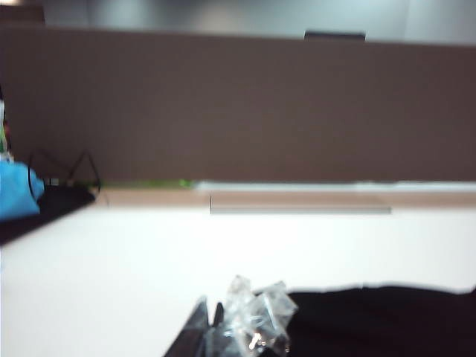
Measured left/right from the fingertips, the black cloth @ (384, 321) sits 16.1 cm right.
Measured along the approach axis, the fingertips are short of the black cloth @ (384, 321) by 18.7 cm.
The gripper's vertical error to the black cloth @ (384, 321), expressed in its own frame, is 23.8 cm down.
